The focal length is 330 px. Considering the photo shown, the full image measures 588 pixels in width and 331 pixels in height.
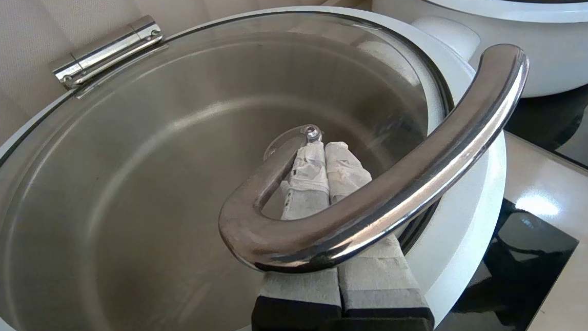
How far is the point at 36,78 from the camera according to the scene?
335mm

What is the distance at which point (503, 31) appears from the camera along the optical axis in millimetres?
331

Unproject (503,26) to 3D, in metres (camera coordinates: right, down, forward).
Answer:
(0.206, -0.137, 0.329)

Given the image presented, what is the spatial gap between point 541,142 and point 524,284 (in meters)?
0.167

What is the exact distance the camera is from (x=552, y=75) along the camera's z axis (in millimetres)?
360

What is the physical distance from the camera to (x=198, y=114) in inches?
14.12

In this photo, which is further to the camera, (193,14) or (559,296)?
(193,14)

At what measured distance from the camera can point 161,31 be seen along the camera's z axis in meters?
0.393

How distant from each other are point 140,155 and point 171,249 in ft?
0.341

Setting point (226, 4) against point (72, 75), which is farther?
point (226, 4)

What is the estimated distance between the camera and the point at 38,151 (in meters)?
0.270

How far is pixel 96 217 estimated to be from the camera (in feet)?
0.983

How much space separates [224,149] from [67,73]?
0.517 feet

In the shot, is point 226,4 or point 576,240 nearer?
point 576,240

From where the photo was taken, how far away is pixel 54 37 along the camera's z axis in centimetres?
33.0

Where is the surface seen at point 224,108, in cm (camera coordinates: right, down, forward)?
(-7.6, -6.2, 36.6)

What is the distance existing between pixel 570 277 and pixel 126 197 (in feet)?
1.323

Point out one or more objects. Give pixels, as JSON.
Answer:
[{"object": "steel handle", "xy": [403, 179]}]
